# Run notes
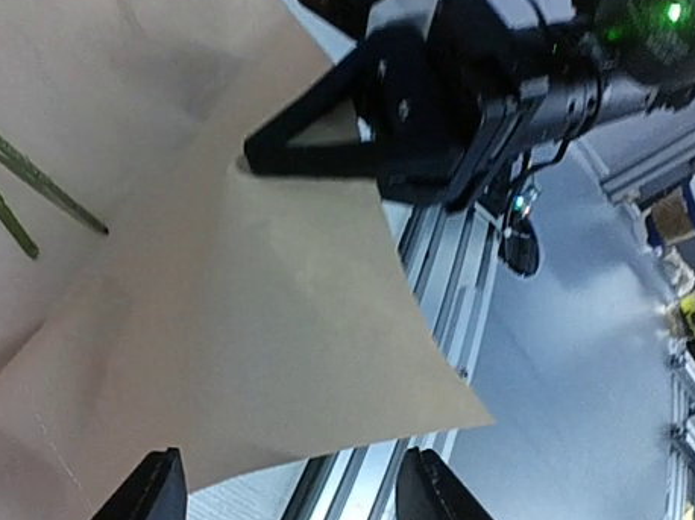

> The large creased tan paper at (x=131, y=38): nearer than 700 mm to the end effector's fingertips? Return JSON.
{"value": true}
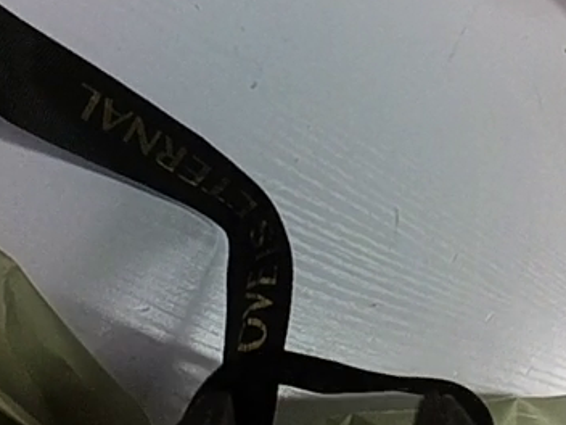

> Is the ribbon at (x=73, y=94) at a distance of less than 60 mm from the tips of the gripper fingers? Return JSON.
{"value": false}
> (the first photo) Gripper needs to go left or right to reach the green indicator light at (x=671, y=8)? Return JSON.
{"value": "right"}
